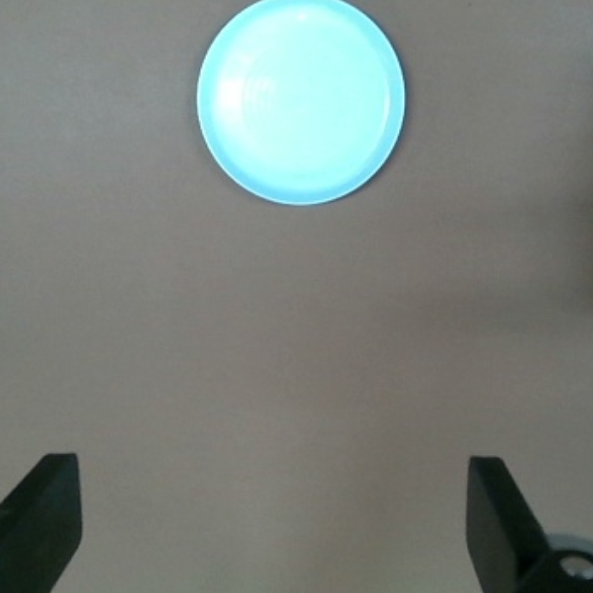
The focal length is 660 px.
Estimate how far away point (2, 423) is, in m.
0.669
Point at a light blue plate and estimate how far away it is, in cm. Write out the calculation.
Pixel: (299, 94)
Edge pixels: (197, 99), (403, 99)
Apparent size = 403 − 197 = 206 px
Real size ≈ 18.4 cm
Depth = focal length × real size / apparent size = 660 × 18.4 / 206 = 59.0 cm
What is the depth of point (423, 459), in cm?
65.6
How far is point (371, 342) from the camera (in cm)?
63.9
